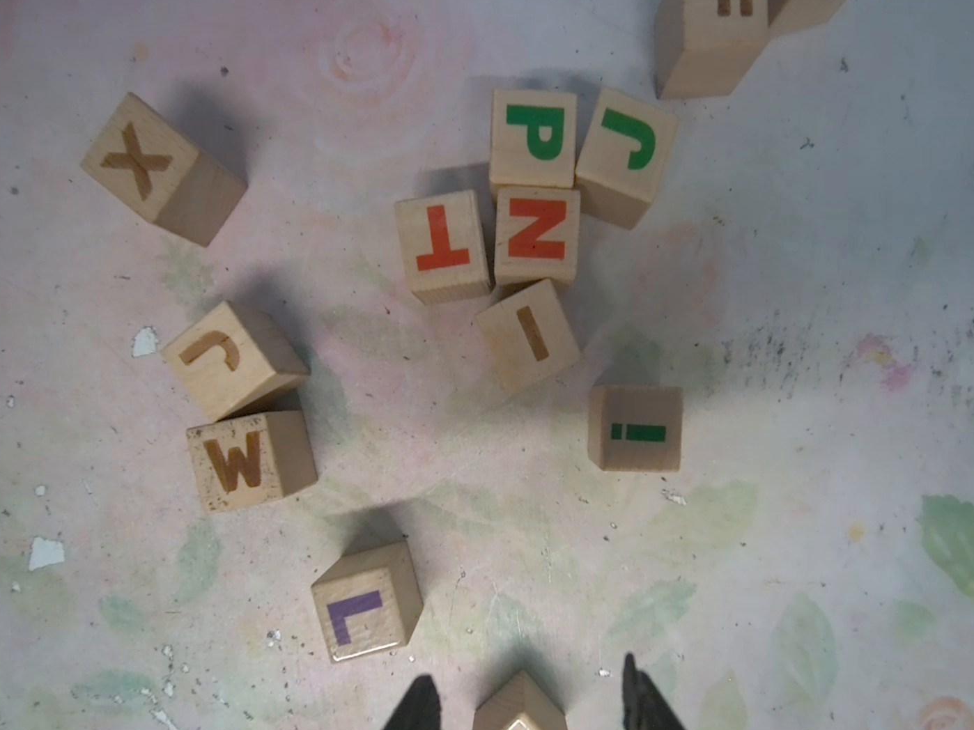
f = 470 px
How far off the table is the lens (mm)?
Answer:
200 millimetres
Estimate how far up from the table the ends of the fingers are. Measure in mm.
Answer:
109 millimetres
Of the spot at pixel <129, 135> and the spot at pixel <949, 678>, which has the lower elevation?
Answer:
the spot at pixel <949, 678>
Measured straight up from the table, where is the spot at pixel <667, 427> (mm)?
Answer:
30 millimetres
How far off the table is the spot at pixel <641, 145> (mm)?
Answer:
30 millimetres
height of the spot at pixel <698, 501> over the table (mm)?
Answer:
0 millimetres
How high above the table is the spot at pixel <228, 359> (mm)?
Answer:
30 millimetres
